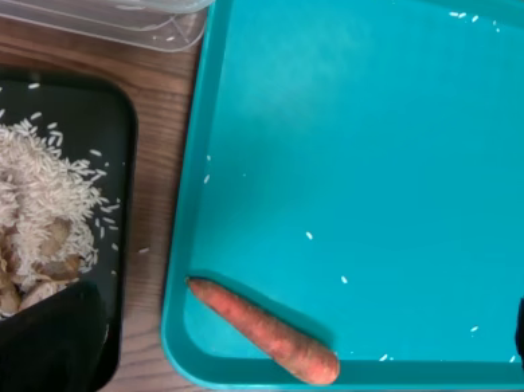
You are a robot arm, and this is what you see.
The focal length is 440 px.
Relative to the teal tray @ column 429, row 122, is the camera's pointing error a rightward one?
no
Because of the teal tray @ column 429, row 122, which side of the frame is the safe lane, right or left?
left
